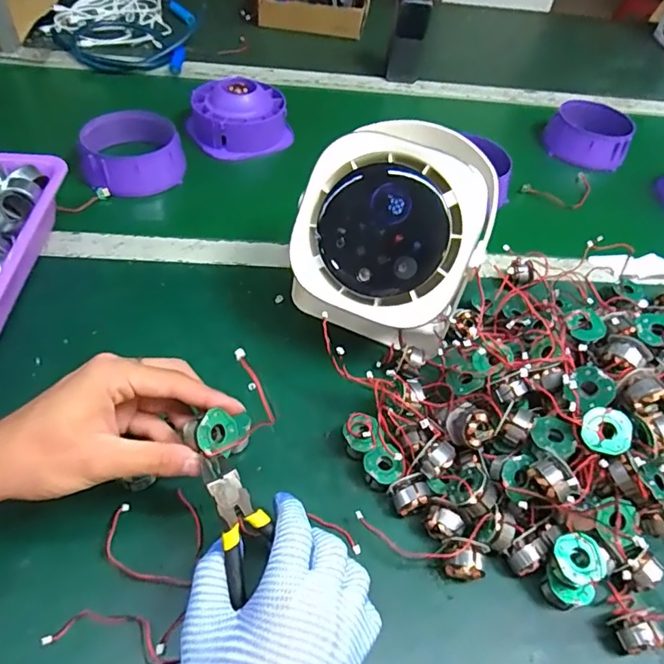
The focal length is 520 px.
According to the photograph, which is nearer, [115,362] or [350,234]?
[115,362]

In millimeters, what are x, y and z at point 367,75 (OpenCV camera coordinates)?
(59, -430, 846)

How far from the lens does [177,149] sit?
2.019 feet

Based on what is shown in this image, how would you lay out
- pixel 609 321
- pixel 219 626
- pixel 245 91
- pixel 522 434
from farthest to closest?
pixel 245 91 → pixel 609 321 → pixel 522 434 → pixel 219 626

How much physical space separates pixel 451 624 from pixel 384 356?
8.73 inches

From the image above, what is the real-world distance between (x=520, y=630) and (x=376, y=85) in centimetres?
78.0

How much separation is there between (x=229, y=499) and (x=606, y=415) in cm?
26.5

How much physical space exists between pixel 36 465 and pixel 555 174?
0.76m

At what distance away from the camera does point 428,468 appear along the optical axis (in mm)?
394

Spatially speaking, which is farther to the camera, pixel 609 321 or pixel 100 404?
pixel 609 321

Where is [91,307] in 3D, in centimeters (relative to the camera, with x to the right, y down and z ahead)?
(-23.2, -2.4, 49.9)

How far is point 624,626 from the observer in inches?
14.04

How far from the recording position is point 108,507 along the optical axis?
1.262 feet

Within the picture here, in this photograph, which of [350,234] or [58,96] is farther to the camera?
[58,96]

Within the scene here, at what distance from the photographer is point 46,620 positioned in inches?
13.17

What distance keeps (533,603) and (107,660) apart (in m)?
0.28

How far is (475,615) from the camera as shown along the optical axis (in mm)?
368

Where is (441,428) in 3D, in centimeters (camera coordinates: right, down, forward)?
(8.5, 7.4, 41.0)

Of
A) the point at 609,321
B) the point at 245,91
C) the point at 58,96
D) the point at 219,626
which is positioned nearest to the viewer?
the point at 219,626

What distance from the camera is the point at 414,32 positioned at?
2.609ft

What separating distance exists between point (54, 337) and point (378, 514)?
32.7cm

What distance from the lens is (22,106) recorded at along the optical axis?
30.92 inches

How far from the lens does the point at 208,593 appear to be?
31.6 cm
